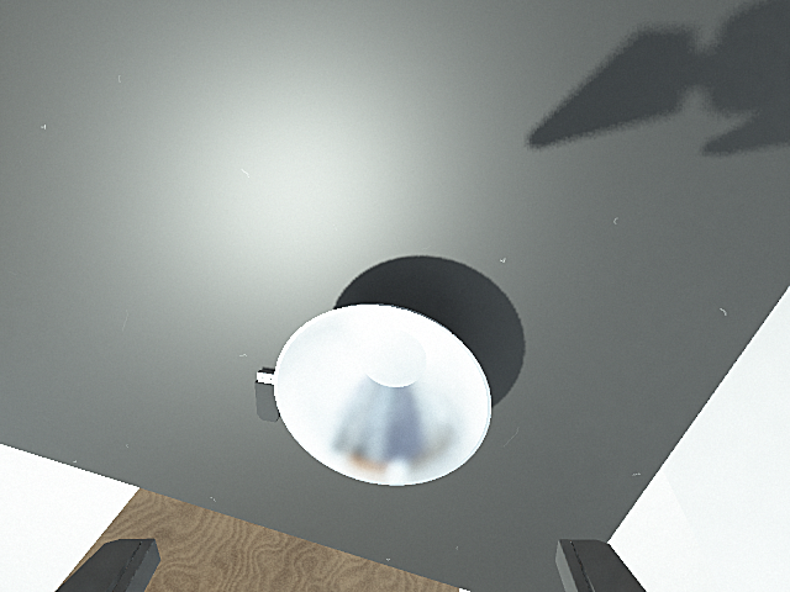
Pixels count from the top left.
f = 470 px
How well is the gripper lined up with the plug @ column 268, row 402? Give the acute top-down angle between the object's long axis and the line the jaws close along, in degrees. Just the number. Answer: 85
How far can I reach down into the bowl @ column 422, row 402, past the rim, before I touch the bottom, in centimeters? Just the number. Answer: 5
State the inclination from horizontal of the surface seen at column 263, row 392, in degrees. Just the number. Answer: 0
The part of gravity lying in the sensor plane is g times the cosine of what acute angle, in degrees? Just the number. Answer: 64
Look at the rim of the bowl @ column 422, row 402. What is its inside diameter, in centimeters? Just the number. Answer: 13
